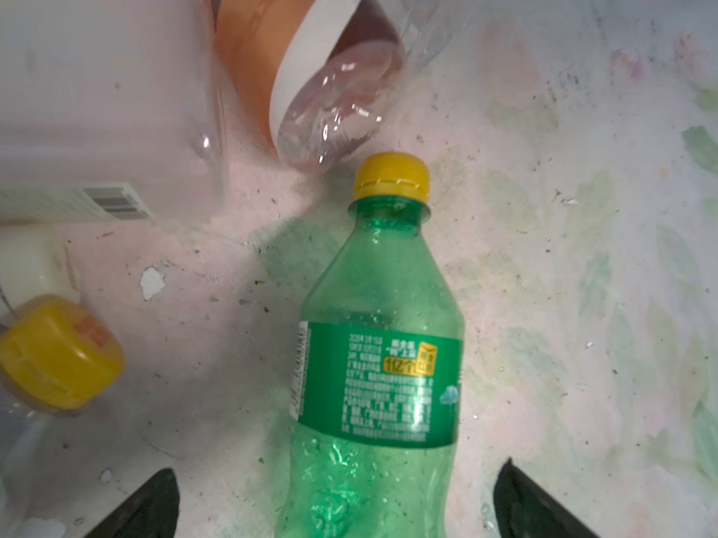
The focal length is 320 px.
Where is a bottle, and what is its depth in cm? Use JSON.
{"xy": [374, 410], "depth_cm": 9.5}
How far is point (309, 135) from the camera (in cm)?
11.4
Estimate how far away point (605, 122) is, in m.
0.20
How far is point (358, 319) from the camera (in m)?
0.10
